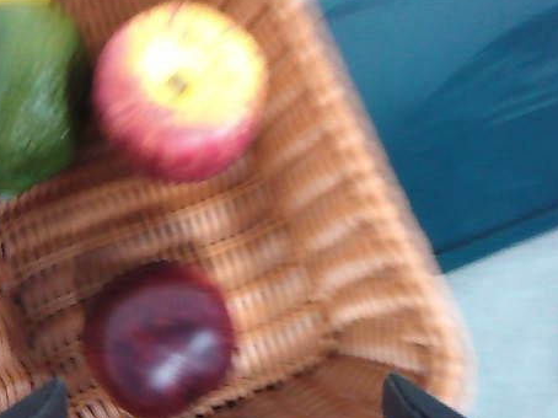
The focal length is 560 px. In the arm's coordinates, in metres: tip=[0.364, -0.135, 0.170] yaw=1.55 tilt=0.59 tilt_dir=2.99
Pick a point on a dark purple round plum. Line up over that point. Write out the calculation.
Dark purple round plum: pixel (160, 338)
Going straight down, the gripper lands at: (210, 391)
Offset right in the picture ≈ -0.019 m
Offset up in the picture ≈ 0.019 m
Picture right, in the arm's axes = (cos(yaw), sin(yaw)) = (cos(1.55), sin(1.55)) = (0.021, 1.000)
Picture up, in the arm's axes = (-sin(yaw), cos(yaw)) = (-1.000, 0.021)
Move = offset right × picture right + offset up × picture up = -0.019 × (0.021, 1.000) + 0.019 × (-1.000, 0.021) = (-0.019, -0.019) m
Target = tip + move = (0.364, -0.135) + (-0.019, -0.019) = (0.345, -0.154) m
Distance to move = √((-0.019)² + (-0.019)²) = 0.027 m
Lined up before the move (within 0.02 m)? 0.027 ≥ 0.02, so no
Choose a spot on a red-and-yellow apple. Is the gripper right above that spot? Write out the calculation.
Red-and-yellow apple: pixel (178, 85)
Going straight down, the gripper lands at: (210, 391)
Offset right in the picture ≈ -0.013 m
Offset up in the picture ≈ 0.113 m
Picture right, in the arm's axes = (cos(yaw), sin(yaw)) = (cos(1.55), sin(1.55)) = (0.021, 1.000)
Picture up, in the arm's axes = (-sin(yaw), cos(yaw)) = (-1.000, 0.021)
Move = offset right × picture right + offset up × picture up = -0.013 × (0.021, 1.000) + 0.113 × (-1.000, 0.021) = (-0.113, -0.011) m
Target = tip + move = (0.364, -0.135) + (-0.113, -0.011) = (0.251, -0.146) m
Distance to move = √((-0.113)² + (-0.011)²) = 0.114 m
Lined up (within 0.02 m)? 0.114 ≥ 0.02, so no
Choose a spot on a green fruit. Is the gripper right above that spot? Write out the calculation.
Green fruit: pixel (12, 92)
Going straight down, the gripper lands at: (210, 391)
Offset right in the picture ≈ -0.076 m
Offset up in the picture ≈ 0.112 m
Picture right, in the arm's axes = (cos(yaw), sin(yaw)) = (cos(1.55), sin(1.55)) = (0.021, 1.000)
Picture up, in the arm's axes = (-sin(yaw), cos(yaw)) = (-1.000, 0.021)
Move = offset right × picture right + offset up × picture up = -0.076 × (0.021, 1.000) + 0.112 × (-1.000, 0.021) = (-0.114, -0.074) m
Target = tip + move = (0.364, -0.135) + (-0.114, -0.074) = (0.250, -0.209) m
Distance to move = √((-0.114)² + (-0.074)²) = 0.136 m
Lined up (within 0.02 m)? 0.136 ≥ 0.02, so no
